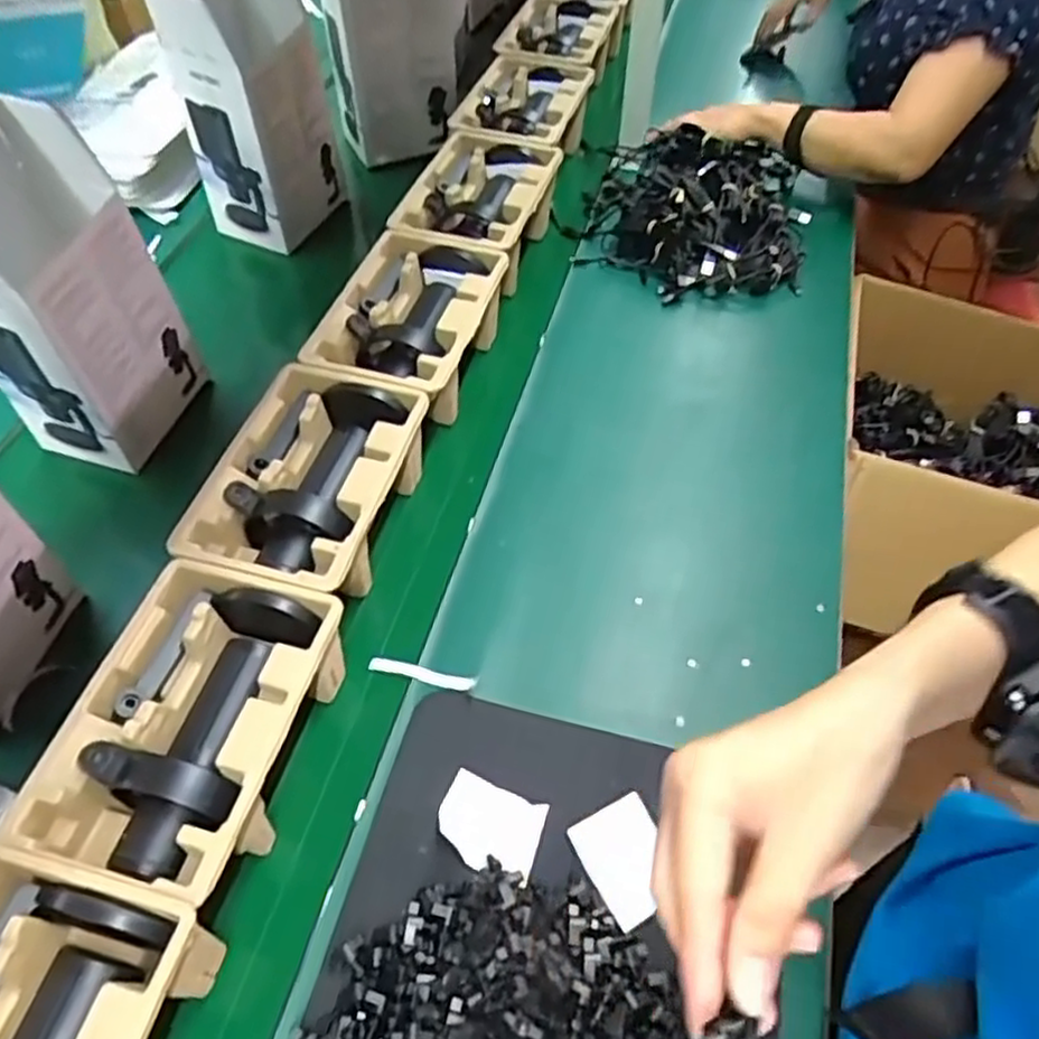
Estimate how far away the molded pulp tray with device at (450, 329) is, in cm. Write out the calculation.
Opposite edges: (340, 292), (494, 337)
True size ~ 17.4 cm
Size in the image = sqrt((494 - 340)**2 + (337 - 292)**2) = 160 px
Focal length ~ 780 px
Depth = focal length * true size / size in the image = 780 * 17.4 / 160 = 84.8 cm
